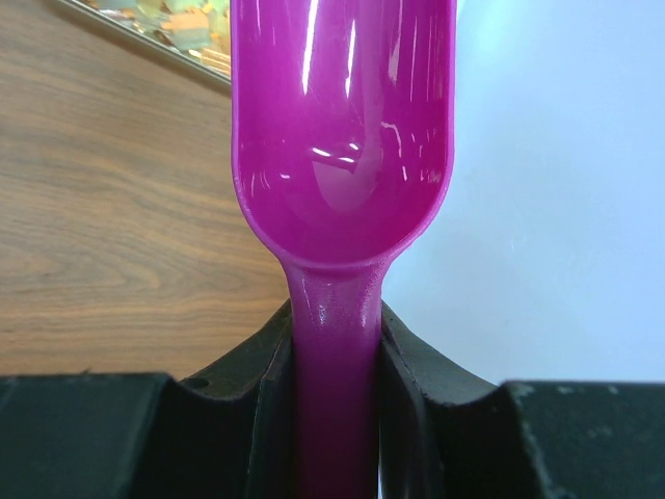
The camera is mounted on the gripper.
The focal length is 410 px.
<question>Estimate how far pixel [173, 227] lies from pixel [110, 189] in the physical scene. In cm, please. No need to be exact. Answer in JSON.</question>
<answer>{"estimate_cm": 6}</answer>
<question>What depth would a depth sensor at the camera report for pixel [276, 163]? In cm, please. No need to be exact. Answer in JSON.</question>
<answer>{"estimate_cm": 12}</answer>
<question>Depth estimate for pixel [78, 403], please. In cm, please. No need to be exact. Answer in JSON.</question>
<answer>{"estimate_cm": 3}</answer>
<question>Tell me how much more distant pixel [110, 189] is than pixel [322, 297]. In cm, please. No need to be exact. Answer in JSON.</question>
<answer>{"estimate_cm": 23}</answer>
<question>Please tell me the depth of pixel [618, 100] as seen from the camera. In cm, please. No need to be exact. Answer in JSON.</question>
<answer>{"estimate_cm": 33}</answer>
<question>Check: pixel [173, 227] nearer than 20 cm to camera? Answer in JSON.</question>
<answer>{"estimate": false}</answer>
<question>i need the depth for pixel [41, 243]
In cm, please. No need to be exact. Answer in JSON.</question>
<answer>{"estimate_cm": 32}</answer>
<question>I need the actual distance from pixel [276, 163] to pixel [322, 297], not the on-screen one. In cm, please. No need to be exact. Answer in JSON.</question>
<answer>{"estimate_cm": 4}</answer>
